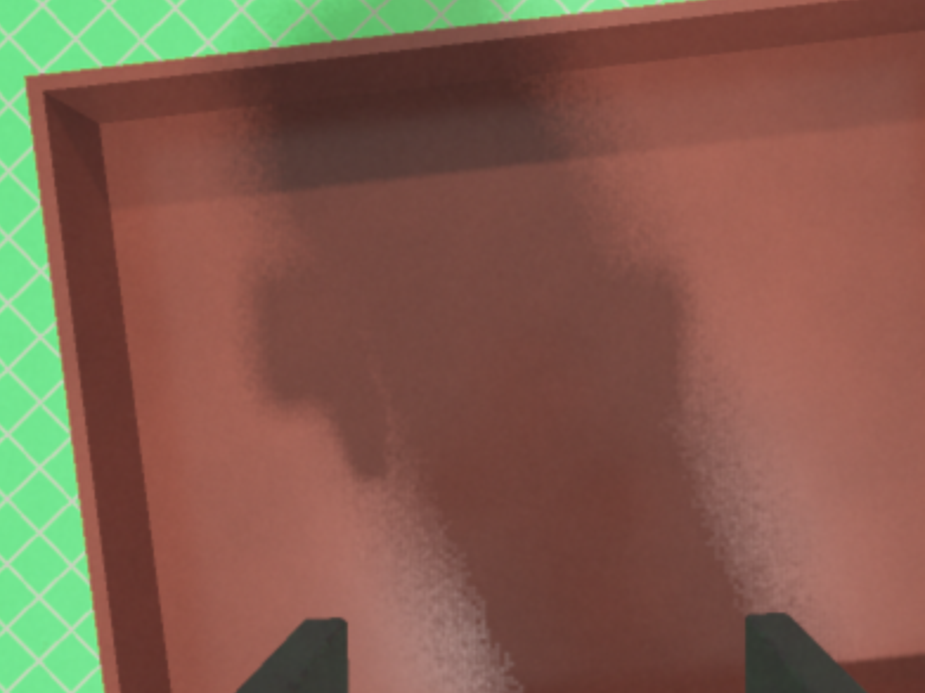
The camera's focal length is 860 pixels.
> fingers to the tray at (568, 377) how far
In millimeters, please.
111 mm.
> From the TCP, which is closer: the spot at (341, 497) or the spot at (585, 124)?
The spot at (341, 497).
